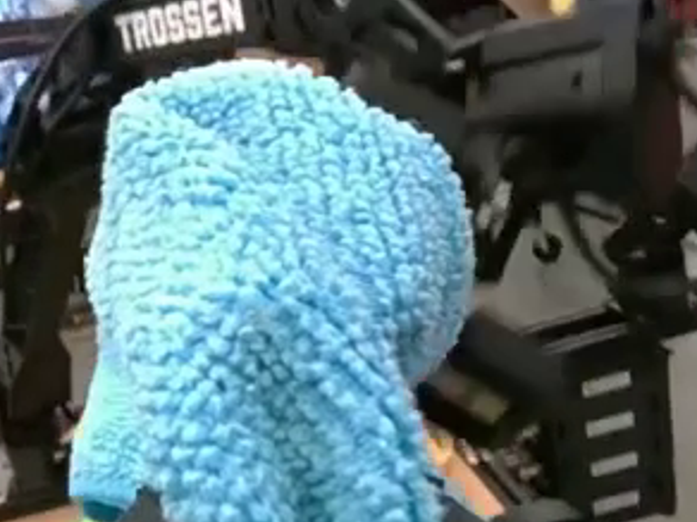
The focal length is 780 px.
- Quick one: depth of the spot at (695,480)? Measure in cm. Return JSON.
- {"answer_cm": 205}
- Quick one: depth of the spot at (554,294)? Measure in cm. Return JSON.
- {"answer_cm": 320}
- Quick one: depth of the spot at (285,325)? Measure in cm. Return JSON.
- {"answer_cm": 7}
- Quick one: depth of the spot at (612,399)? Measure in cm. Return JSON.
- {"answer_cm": 79}
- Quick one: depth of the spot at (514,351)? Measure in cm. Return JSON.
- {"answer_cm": 28}
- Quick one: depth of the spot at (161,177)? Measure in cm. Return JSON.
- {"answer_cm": 9}
